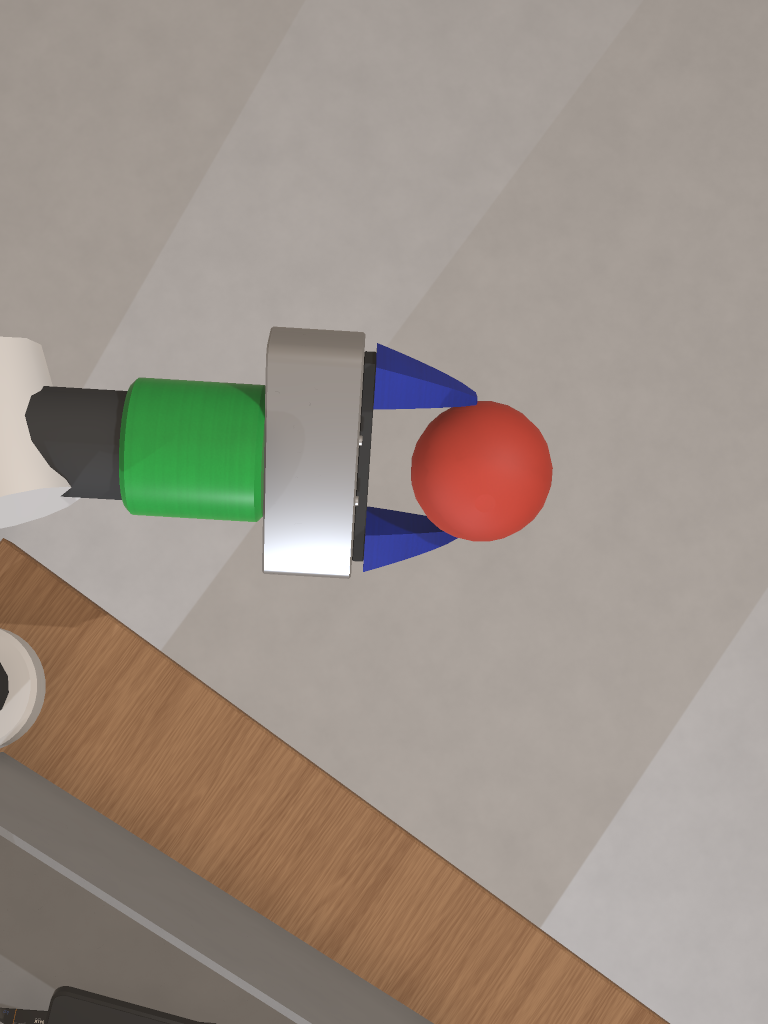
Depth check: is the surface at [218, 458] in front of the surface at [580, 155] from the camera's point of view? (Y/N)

Y

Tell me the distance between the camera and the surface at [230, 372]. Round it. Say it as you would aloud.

One hundred seventy-five centimetres

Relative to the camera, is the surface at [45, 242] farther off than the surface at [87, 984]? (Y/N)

Y

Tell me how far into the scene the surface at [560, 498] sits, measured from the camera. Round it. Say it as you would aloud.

One hundred seventy-four centimetres

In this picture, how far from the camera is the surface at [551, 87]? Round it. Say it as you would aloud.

One hundred eighty-three centimetres

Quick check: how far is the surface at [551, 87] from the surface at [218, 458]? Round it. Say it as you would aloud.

One hundred thirty-eight centimetres

